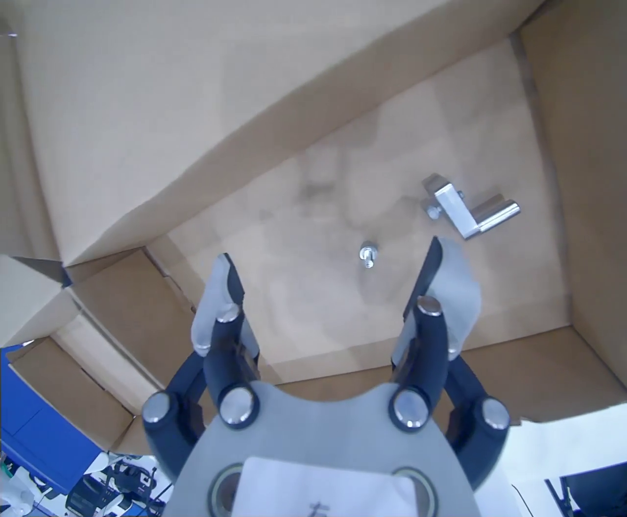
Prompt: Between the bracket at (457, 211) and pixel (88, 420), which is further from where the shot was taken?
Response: pixel (88, 420)

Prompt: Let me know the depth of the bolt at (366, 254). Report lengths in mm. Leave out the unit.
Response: 163

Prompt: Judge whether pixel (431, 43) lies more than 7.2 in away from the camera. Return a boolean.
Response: False

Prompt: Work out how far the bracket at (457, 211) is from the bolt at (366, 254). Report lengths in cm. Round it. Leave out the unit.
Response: 6

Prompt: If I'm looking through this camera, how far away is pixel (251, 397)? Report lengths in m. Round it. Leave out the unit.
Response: 0.06

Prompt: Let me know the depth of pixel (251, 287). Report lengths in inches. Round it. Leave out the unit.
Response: 8

